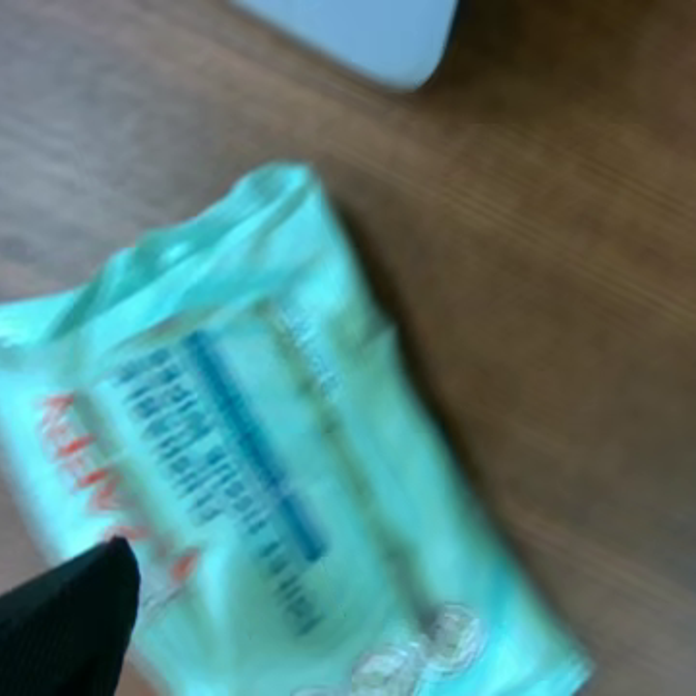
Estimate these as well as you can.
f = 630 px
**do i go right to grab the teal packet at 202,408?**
No.

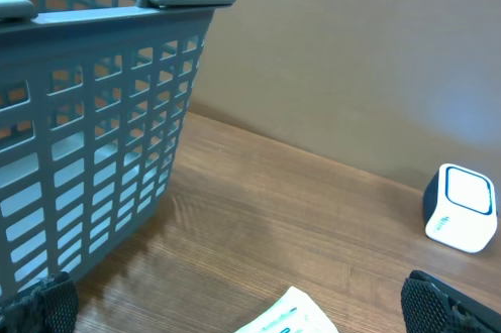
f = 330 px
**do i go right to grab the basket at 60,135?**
No.

